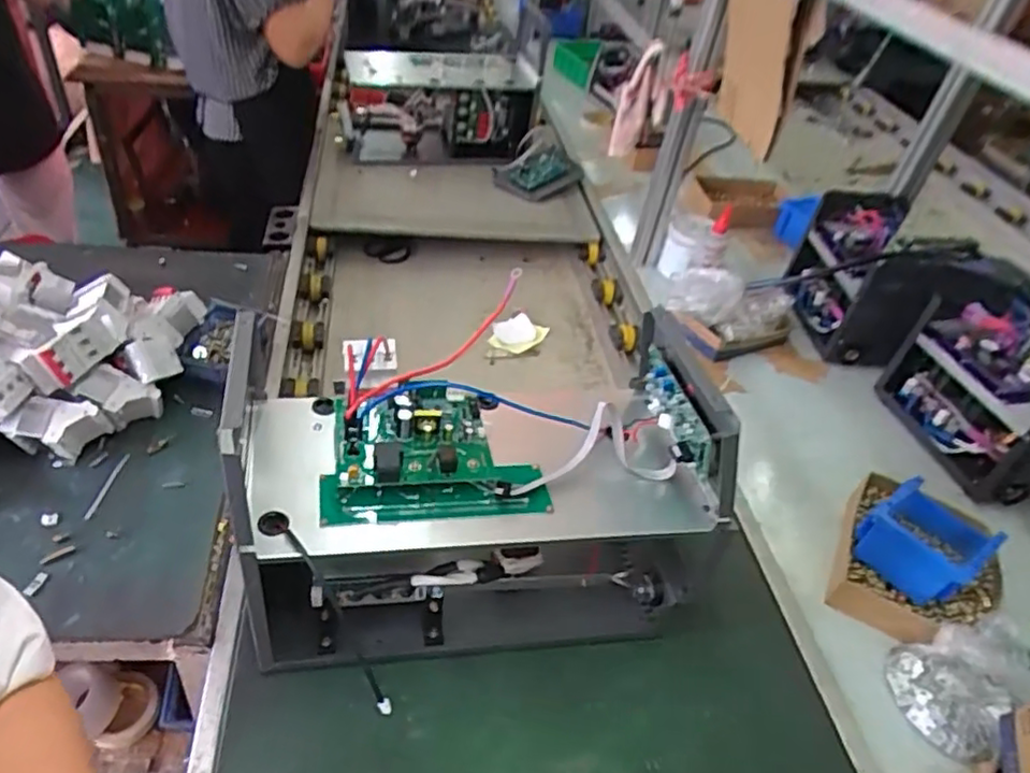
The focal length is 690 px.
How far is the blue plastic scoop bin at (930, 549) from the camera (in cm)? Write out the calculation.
Opposite edges: (874, 504), (976, 580)
Real size ≈ 14.7 cm
Size in the image = sqrt((976 - 874)^2 + (580 - 504)^2) = 127 px
Distance from the camera = focal length * real size / size in the image = 690 * 14.7 / 127 = 79.9 cm
